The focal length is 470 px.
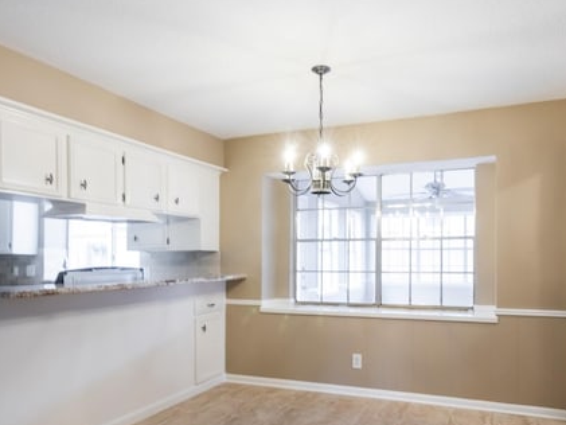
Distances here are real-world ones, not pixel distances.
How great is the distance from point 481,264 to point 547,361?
3.12 ft

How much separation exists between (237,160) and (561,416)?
3.77 m

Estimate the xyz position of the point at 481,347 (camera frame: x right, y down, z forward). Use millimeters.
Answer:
(1700, 1155, 3887)

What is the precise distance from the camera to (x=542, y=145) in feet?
12.5

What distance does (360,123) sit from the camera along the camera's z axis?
14.7ft

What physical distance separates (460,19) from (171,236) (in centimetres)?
331

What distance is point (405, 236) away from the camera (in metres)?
4.57

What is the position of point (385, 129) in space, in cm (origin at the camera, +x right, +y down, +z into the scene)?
(96, -77, 439)

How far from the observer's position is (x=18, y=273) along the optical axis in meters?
5.74

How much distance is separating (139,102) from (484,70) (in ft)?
8.85

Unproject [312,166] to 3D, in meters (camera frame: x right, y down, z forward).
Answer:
(0.21, -0.32, 3.32)

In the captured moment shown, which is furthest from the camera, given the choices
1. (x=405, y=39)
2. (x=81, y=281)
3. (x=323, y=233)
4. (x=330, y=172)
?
(x=323, y=233)

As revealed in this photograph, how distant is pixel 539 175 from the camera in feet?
12.4

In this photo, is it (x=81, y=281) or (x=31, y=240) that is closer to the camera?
(x=81, y=281)

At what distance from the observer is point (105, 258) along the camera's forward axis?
218 inches

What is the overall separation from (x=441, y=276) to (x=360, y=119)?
1669mm

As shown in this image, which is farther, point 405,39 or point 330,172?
point 330,172

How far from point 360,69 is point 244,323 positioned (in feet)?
9.42

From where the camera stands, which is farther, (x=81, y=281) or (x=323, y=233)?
(x=323, y=233)

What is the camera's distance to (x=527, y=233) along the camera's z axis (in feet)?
12.4

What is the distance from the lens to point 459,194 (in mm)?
4524

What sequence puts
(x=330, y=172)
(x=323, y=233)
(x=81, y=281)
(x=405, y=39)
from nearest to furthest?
(x=405, y=39) → (x=330, y=172) → (x=81, y=281) → (x=323, y=233)

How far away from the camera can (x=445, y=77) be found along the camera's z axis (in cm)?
337
